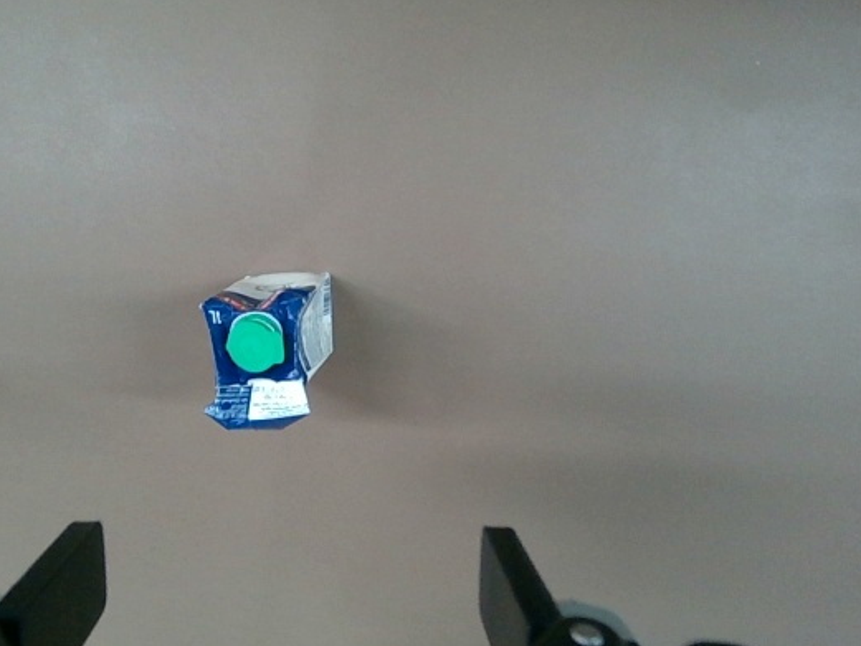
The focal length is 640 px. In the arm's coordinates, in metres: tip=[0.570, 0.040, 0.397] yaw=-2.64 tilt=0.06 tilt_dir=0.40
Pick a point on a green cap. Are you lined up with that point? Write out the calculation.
Green cap: pixel (255, 344)
Spot straight below the gripper: (350, 327)
Offset right in the picture ~ -0.047 m
Offset up in the picture ~ 0.018 m (measured in the arm's xy plane; from this camera angle, the point appears below the landing spot)
Picture right, in the arm's axes = (cos(yaw), sin(yaw)) = (cos(-2.64), sin(-2.64)) = (-0.877, -0.481)
Picture up, in the arm's axes = (-sin(yaw), cos(yaw)) = (0.481, -0.877)
Move = offset right * picture right + offset up * picture up = -0.047 * (-0.877, -0.481) + 0.018 * (0.481, -0.877) = (0.050, 0.007) m
New position = tip + move = (0.570, 0.040) + (0.050, 0.007) = (0.620, 0.047) m
Length of the move = sqrt(0.050**2 + 0.007**2) = 0.050 m
Lined up (within 0.02 m)? 0.050 >= 0.02, so no
